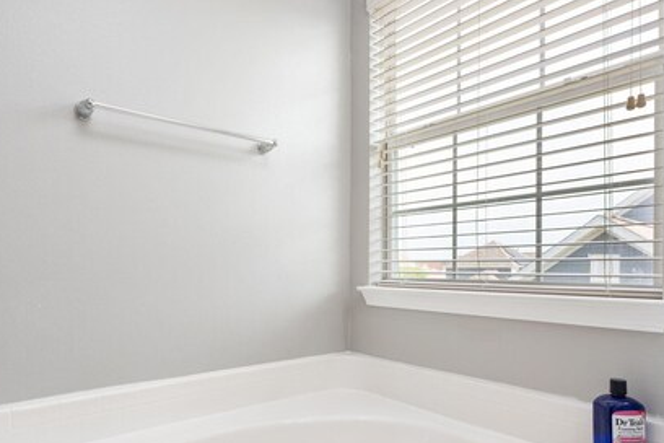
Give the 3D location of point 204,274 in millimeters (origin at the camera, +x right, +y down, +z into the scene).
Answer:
(-395, 163, 1294)

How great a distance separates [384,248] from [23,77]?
124cm

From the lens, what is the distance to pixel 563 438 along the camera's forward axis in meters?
1.13

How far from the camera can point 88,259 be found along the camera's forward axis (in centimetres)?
107

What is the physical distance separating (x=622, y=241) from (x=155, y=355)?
3.95 feet

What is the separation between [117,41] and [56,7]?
0.53 ft

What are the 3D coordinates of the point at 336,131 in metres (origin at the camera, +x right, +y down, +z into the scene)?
(0.00, -0.33, 1.73)

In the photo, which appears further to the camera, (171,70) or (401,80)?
(401,80)

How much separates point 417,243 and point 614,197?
0.57m

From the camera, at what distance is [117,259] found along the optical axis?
3.68ft

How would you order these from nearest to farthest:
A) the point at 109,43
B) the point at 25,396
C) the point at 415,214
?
the point at 25,396 < the point at 109,43 < the point at 415,214

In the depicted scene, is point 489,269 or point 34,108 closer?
point 34,108

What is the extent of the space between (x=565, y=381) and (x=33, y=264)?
4.44ft

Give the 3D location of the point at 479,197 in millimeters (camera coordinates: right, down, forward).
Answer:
(420, -61, 1402)

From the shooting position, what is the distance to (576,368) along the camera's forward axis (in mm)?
1149

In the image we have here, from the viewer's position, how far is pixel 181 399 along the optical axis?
1185mm

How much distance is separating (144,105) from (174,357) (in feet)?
2.40

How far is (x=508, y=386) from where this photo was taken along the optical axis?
1.24 m

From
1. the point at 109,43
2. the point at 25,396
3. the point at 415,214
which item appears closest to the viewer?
the point at 25,396

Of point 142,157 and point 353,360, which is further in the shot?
point 353,360

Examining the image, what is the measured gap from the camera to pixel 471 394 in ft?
4.27

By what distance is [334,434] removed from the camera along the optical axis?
1281 millimetres

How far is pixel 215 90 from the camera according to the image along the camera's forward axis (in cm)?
137
